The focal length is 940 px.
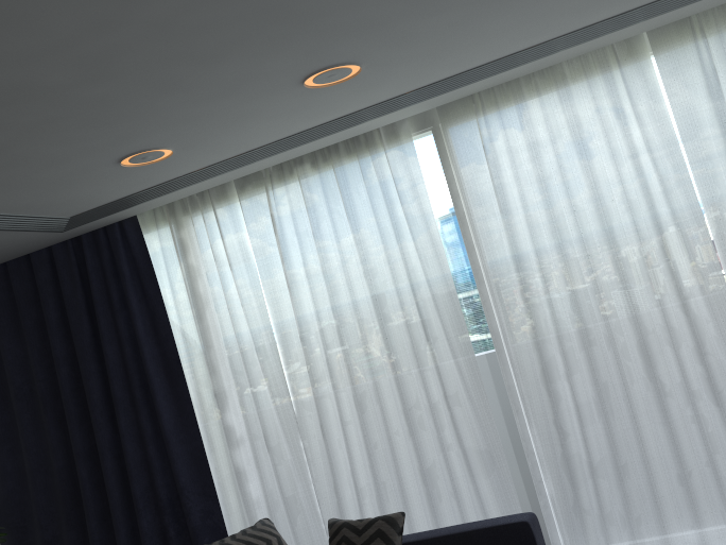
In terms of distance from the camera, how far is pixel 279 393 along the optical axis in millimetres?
5418

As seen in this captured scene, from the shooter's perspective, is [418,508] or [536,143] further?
[418,508]

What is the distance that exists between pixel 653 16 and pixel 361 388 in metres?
2.44

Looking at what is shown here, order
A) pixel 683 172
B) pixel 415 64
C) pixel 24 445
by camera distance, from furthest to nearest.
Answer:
pixel 24 445 > pixel 683 172 > pixel 415 64

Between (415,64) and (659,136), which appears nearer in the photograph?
(415,64)

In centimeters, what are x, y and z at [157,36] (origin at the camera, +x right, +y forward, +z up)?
(-65, 292, 75)

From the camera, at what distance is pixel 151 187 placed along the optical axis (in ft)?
16.3

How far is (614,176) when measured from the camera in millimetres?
4734

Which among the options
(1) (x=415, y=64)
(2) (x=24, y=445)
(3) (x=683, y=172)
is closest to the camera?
(1) (x=415, y=64)

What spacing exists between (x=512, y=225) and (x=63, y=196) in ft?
7.47

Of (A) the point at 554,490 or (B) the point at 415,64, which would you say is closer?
(B) the point at 415,64

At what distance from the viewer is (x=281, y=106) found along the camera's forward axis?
13.5 ft

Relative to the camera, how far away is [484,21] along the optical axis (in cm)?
371

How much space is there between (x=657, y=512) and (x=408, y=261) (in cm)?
176

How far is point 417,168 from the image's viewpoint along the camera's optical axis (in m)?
5.12

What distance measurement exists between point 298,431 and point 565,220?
1.91m

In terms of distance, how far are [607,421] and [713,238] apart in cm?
103

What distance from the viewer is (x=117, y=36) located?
2.83 m

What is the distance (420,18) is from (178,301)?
2.77 metres

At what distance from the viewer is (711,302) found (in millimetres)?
4572

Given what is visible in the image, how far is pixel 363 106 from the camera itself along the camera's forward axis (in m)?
4.52

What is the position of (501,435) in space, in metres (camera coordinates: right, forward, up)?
(0.74, 5.10, -0.87)

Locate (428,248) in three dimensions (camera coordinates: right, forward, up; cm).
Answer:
(35, 512, 13)
